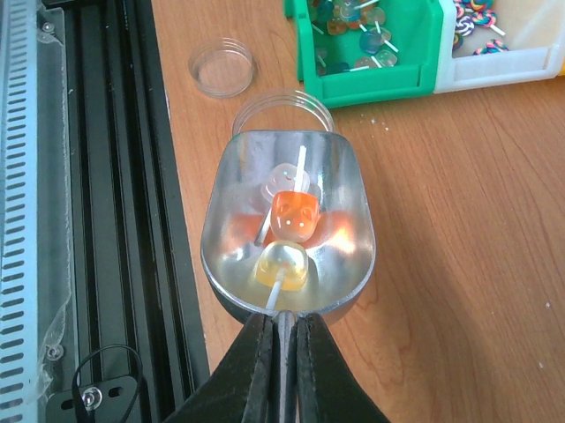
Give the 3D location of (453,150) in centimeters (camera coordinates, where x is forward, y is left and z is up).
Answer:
(33.0, -16.4, 5.8)

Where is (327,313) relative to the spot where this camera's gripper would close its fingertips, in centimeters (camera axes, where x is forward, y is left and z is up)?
(0.5, -1.2, 0.4)

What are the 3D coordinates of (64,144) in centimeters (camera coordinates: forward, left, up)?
(33.5, 21.3, 6.5)

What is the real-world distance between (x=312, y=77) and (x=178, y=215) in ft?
0.563

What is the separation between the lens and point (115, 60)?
1.231 ft

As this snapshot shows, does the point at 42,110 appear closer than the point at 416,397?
No

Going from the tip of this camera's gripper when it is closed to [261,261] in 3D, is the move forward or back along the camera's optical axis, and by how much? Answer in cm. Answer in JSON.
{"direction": "forward", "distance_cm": 2.4}

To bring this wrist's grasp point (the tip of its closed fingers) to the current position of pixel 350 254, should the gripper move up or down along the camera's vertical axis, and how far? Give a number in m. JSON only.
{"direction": "up", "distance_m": 0.019}

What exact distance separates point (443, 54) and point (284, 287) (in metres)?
0.284

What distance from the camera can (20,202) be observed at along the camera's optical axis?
319 millimetres

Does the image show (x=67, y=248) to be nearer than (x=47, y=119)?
Yes

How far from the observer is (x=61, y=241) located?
30.5 cm

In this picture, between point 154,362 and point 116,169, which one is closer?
point 154,362

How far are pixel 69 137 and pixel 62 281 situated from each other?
0.476 ft

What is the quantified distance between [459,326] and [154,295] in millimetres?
254

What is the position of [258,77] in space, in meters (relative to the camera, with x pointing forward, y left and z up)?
(0.361, 0.026, 0.139)

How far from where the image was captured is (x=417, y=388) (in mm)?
263

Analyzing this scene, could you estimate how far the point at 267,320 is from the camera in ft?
0.289

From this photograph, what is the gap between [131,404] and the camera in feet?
0.846

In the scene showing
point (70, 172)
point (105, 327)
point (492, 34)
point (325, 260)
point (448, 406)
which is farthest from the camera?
point (492, 34)

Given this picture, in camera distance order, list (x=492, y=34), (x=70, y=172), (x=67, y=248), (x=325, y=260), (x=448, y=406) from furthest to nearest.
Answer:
(x=492, y=34), (x=70, y=172), (x=67, y=248), (x=448, y=406), (x=325, y=260)

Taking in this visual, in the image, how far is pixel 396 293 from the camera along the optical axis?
0.943 ft

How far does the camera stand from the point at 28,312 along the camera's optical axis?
0.934 feet

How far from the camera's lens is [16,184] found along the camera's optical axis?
0.325m

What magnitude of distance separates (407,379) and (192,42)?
0.389m

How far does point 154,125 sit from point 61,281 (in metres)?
0.171

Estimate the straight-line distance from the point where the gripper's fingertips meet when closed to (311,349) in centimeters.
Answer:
2.5
